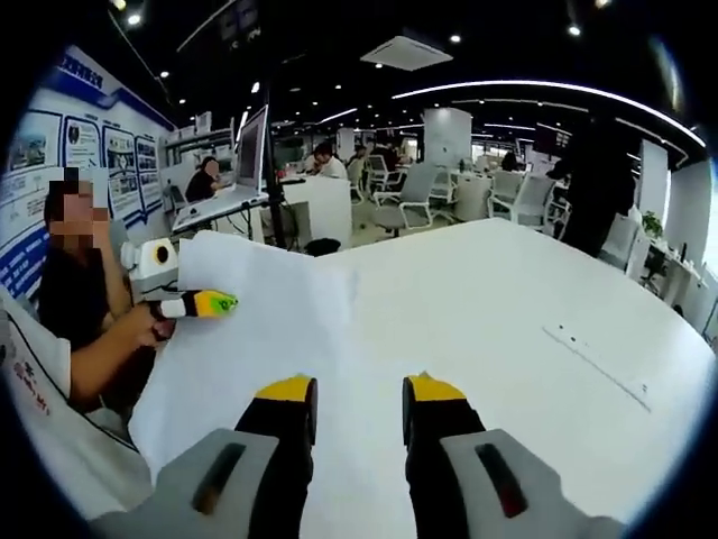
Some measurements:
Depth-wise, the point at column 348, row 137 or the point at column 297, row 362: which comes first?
the point at column 297, row 362
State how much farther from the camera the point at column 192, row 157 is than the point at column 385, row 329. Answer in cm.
about 308.5 cm
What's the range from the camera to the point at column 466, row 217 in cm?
about 323.9 cm
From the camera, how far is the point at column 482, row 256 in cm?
about 53.6 cm
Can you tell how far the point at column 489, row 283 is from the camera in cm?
about 42.4 cm
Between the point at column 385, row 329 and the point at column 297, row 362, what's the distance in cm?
about 13.1 cm
